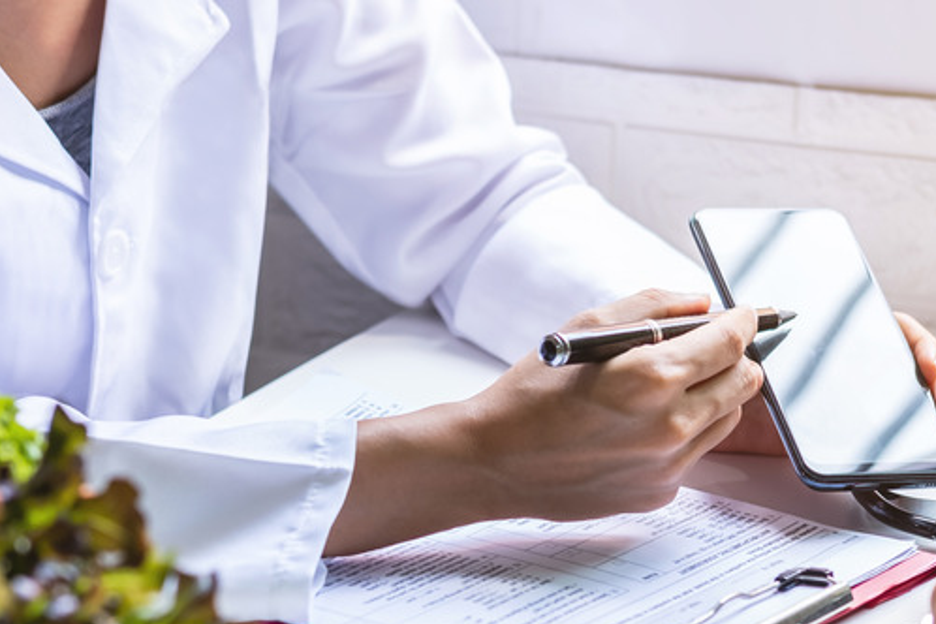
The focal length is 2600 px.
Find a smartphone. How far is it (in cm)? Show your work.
Location: (829, 350)
Edge pixels: (745, 209), (908, 483)
Span in the image = √((908 - 745)² + (483 - 209)²) = 319 px
True span ≈ 13.8 cm
Depth = focal length × true span / span in the image = 2600 × 13.8 / 319 = 112.5 cm
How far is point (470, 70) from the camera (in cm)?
135.3
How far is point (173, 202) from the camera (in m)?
1.266
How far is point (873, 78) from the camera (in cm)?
139.0
